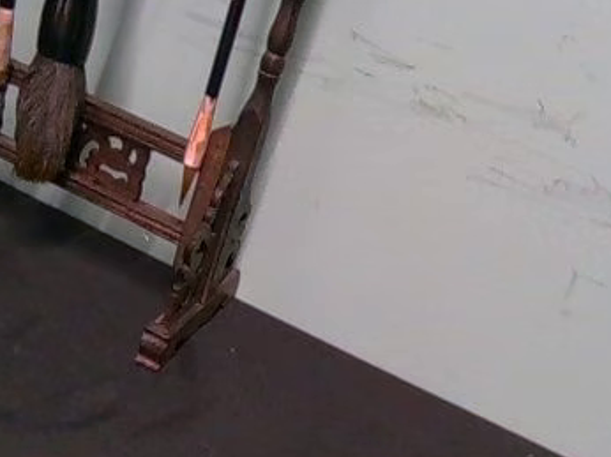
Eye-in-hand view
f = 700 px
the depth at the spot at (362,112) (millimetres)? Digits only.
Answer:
393
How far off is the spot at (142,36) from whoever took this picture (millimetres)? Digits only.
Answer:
429
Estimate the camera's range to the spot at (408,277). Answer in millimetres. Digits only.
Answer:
410
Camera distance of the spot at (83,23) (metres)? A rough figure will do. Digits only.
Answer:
0.35
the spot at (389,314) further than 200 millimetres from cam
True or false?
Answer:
True.
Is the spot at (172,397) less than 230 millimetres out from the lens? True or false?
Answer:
False.
